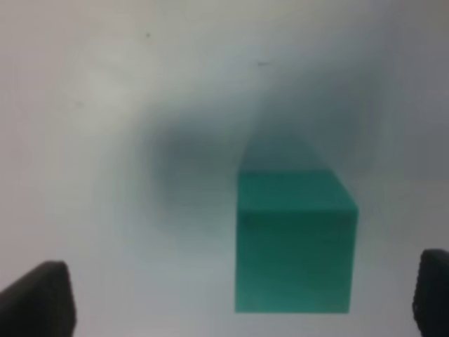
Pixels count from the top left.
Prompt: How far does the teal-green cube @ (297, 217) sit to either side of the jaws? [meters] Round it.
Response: Right by 0.02 meters.

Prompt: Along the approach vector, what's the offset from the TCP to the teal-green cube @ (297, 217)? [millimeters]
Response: 17 millimeters.

